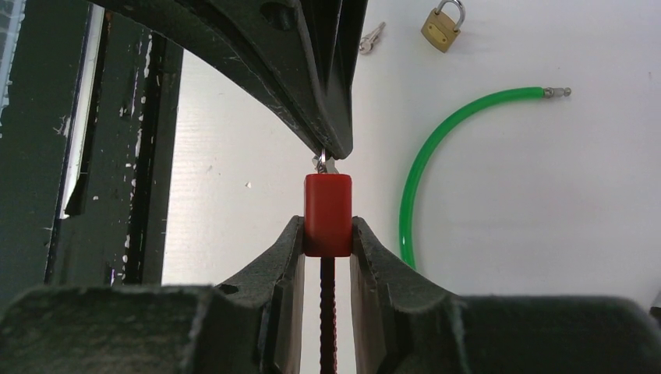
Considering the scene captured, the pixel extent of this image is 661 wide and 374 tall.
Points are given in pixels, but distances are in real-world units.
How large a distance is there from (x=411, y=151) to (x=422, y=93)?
0.219 ft

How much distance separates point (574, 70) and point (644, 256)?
0.695ft

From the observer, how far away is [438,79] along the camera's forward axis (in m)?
0.358

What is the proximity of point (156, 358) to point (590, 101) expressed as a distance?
0.470 metres

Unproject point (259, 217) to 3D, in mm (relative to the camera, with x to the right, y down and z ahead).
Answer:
(-67, 28, 307)

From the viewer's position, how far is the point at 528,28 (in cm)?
38.5

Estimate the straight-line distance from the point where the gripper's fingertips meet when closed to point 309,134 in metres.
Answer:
0.043

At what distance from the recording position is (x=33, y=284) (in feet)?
0.890

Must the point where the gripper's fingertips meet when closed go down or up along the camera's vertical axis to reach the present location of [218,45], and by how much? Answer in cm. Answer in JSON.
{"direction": "up", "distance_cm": 5.6}

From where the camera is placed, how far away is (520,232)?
0.330 m

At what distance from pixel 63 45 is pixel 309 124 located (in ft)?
1.100

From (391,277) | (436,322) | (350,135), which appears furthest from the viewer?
(350,135)

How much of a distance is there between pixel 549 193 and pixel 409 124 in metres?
0.161

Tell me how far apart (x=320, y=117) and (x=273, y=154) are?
0.690 ft

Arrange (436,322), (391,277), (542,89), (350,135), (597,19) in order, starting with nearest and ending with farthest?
(436,322) < (391,277) < (350,135) < (542,89) < (597,19)

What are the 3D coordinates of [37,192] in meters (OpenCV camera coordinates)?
(-0.255, 0.004, 0.287)

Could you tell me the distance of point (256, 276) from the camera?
0.273ft

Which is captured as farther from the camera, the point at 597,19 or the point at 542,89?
the point at 597,19

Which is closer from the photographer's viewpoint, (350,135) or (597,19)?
(350,135)

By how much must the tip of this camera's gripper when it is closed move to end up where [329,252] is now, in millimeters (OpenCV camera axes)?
(0, 6, -30)

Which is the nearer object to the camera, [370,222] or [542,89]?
[370,222]

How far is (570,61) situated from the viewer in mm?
381

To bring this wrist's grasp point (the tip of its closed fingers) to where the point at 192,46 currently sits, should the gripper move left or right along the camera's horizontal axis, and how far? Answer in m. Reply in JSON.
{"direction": "left", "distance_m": 0.038}

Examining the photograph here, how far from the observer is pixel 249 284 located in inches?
3.06

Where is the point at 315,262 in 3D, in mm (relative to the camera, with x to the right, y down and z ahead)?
(-16, 68, 303)

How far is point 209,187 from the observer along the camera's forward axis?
309mm

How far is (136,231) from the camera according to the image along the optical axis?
0.294m
